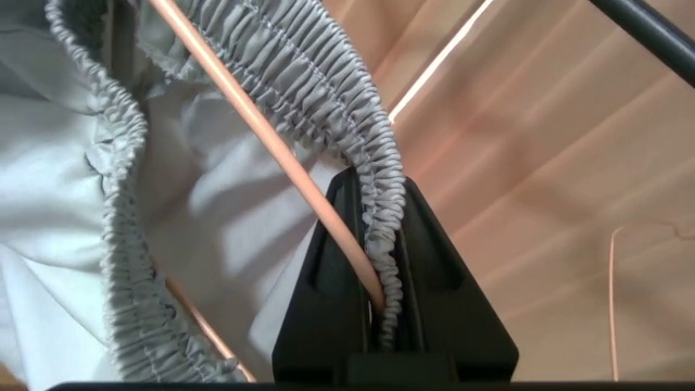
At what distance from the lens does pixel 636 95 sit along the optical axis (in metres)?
0.453

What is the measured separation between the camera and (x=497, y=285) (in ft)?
2.343

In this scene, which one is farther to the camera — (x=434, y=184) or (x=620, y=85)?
(x=434, y=184)

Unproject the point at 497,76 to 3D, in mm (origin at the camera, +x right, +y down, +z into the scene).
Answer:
(237, -183, 538)

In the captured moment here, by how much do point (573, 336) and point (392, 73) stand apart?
59.8 cm

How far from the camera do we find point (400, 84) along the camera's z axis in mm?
631

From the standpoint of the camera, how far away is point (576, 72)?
47.8 cm

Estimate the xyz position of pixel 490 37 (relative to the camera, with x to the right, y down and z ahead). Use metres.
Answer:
(0.218, -0.235, 0.519)

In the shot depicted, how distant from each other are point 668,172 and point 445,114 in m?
0.317

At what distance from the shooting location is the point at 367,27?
618 mm

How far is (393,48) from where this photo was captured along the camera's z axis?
2.003 feet

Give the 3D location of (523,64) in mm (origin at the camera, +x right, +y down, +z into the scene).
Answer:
(264, -192, 511)

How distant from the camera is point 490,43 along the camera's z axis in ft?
1.718

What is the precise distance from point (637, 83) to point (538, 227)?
26.3 centimetres

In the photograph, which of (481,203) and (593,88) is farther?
(481,203)

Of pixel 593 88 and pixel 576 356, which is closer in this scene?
pixel 593 88

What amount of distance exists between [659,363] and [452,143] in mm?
505

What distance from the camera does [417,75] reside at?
60.5 centimetres

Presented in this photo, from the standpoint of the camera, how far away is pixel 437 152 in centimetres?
65.4

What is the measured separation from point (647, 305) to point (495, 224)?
0.259 meters

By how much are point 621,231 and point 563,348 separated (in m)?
0.281
